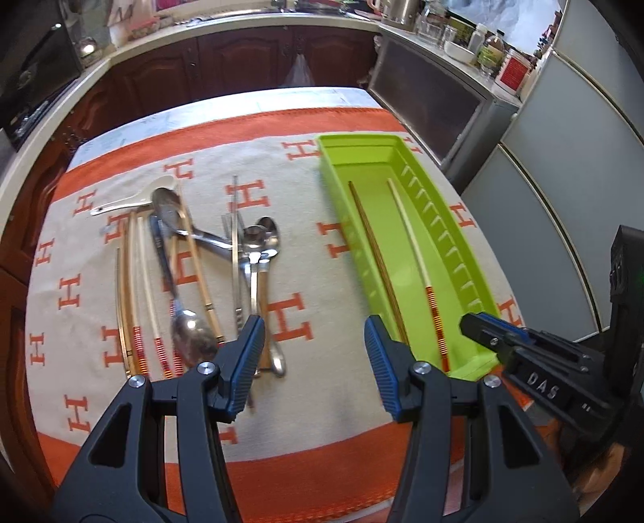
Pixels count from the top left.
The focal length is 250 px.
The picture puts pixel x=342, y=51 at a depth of 77.8 cm.
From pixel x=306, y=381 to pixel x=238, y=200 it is 20.4 cm.
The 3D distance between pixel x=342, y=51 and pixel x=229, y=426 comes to 117.7 cm.
